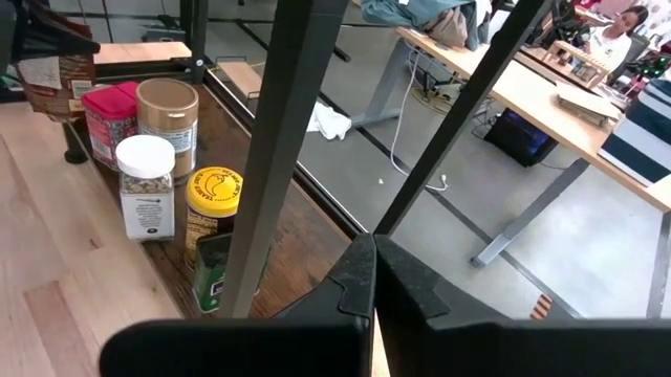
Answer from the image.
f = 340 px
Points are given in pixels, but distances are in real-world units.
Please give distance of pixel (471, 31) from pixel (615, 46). 1.78 m
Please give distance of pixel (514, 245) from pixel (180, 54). 2.04 m
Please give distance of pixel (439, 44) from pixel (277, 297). 1.65 m
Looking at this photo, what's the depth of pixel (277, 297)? 0.47 m
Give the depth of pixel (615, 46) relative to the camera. 2.65 m
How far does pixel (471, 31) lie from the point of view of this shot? 1.75 m
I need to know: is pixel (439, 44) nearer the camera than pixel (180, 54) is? no
